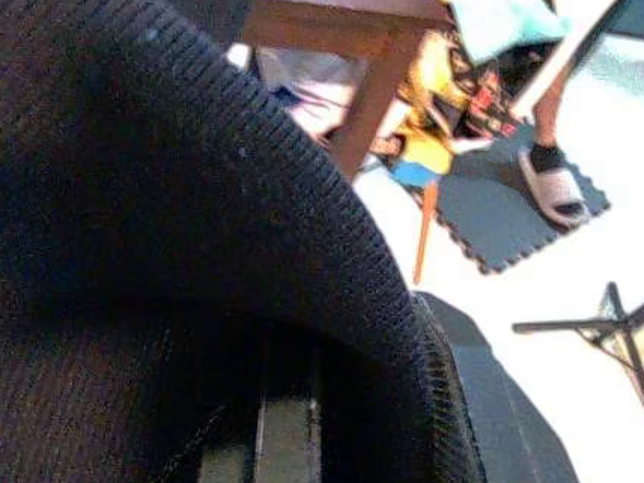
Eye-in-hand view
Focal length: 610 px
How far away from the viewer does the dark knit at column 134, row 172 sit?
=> approximately 63 millimetres
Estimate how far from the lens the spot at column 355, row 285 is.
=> approximately 65 millimetres
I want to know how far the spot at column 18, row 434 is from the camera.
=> approximately 73 millimetres
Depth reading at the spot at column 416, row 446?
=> approximately 75 millimetres
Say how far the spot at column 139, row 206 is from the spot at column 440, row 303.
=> approximately 48 millimetres
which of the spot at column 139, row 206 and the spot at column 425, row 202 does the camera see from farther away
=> the spot at column 425, row 202
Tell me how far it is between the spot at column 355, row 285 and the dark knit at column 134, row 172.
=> approximately 26 millimetres
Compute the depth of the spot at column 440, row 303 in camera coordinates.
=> approximately 93 millimetres
